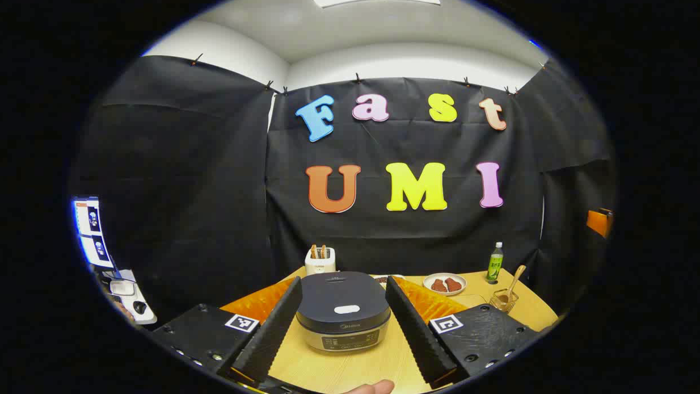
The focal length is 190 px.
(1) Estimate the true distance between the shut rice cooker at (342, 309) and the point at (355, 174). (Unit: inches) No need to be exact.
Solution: Just about 32 inches.
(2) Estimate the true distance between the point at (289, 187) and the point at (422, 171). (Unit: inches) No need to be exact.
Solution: Just about 31 inches.
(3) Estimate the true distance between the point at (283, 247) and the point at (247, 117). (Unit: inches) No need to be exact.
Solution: Just about 40 inches.
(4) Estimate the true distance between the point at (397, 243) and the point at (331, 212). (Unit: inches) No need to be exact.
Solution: Just about 17 inches.
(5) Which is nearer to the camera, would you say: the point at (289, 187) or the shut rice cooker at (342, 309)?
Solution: The shut rice cooker at (342, 309) is closest.
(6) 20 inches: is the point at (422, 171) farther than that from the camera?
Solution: Yes.
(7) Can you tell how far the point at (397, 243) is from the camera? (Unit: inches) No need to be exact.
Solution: It's about 37 inches away.
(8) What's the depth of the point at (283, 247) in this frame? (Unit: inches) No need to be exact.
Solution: 42 inches from the camera.
